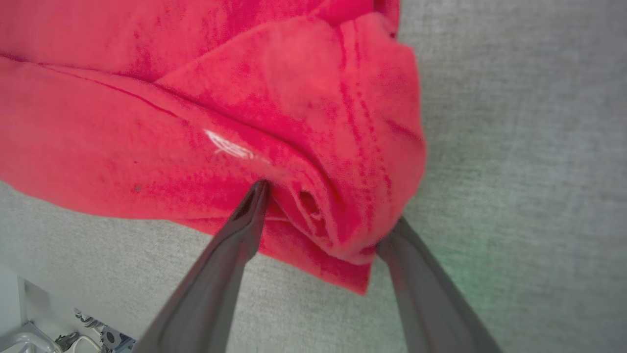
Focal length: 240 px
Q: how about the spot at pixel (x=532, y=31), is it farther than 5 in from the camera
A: nope
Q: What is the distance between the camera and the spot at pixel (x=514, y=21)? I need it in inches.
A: Its depth is about 2.7 in.
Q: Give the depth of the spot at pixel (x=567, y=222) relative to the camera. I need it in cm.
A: About 7.1 cm.
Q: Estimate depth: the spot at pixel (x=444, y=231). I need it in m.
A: Its depth is about 0.084 m.
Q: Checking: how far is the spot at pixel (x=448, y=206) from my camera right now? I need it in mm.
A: It's roughly 82 mm from the lens.
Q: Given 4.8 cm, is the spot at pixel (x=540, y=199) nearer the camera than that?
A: nope
